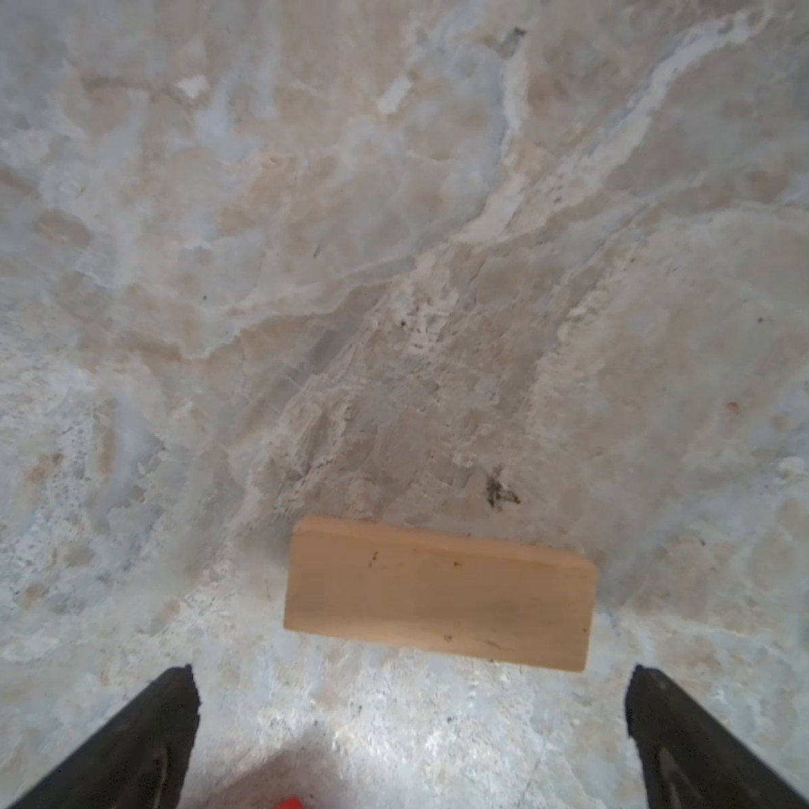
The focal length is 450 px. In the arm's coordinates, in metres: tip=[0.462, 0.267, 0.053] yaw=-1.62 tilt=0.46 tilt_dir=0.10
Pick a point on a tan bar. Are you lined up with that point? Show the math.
Tan bar: at (440, 594)
Where the gripper would land: (410, 651)
Offset right in the picture: about 0.007 m
Offset up in the picture: about 0.013 m
Picture right, in the arm's axes = (cos(yaw), sin(yaw)) = (cos(-1.62), sin(-1.62)) = (-0.049, -0.999)
Picture up, in the arm's axes = (-sin(yaw), cos(yaw)) = (0.999, -0.049)
Move = offset right * picture right + offset up * picture up = 0.007 * (-0.049, -0.999) + 0.013 * (0.999, -0.049) = (0.013, -0.008) m
Target = tip + move = (0.462, 0.267) + (0.013, -0.008) = (0.475, 0.259) m
Distance to move = sqrt(0.013^2 + (-0.008)^2) = 0.015 m
Lined up (within 0.02 m)? 0.015 < 0.02, so yes
